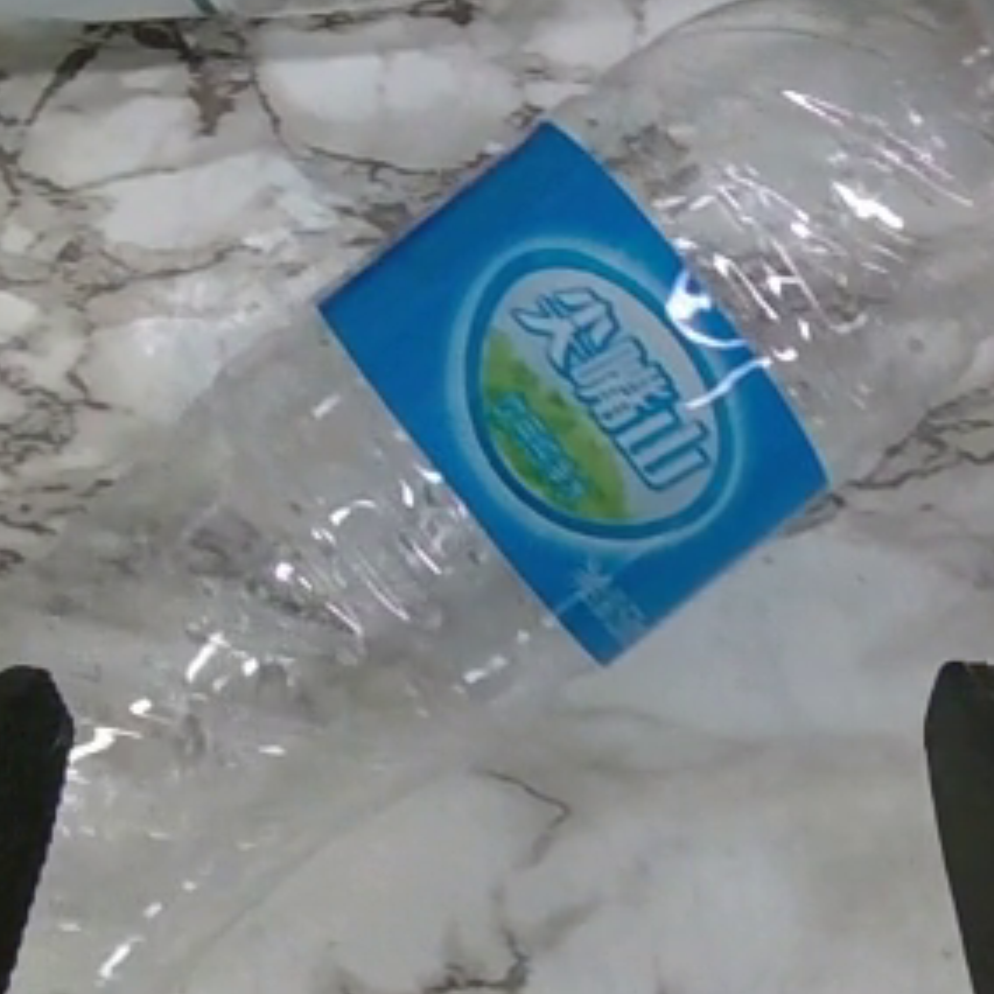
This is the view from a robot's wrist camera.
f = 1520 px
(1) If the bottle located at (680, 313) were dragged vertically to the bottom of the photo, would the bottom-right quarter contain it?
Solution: yes
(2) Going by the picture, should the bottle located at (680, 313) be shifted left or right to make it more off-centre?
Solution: right
